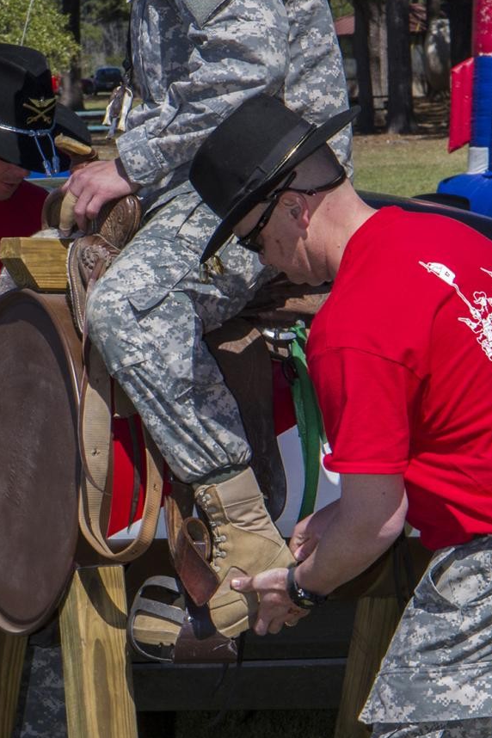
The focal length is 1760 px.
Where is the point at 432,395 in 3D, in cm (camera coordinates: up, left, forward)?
(-4, -32, 302)

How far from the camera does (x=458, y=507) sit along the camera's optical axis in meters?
3.09

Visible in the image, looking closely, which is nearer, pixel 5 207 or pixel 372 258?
pixel 372 258

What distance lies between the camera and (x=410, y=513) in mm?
3170

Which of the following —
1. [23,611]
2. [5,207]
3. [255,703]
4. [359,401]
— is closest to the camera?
[359,401]

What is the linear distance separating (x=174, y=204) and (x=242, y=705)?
249 centimetres

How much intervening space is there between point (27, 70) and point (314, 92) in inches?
35.7

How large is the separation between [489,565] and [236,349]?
0.66m

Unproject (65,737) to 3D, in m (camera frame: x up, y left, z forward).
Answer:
(-0.94, 0.46, 4.44)

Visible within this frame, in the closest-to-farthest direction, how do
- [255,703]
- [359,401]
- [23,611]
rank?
[359,401] < [23,611] < [255,703]

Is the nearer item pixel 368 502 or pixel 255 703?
pixel 368 502

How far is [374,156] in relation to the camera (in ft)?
112

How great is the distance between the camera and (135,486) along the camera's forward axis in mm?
3404

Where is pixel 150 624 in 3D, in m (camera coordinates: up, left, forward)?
(-0.49, 0.18, 3.41)

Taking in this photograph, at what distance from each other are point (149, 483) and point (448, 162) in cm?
2901

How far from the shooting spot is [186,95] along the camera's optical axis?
11.0 feet

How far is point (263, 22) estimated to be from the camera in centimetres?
334

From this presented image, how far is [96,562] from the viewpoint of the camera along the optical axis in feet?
11.2

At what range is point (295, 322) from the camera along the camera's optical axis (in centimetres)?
348

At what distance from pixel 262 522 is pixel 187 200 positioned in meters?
0.63

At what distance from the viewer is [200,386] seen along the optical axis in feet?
10.8

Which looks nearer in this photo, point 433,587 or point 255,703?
point 433,587

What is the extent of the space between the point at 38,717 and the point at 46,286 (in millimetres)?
1384
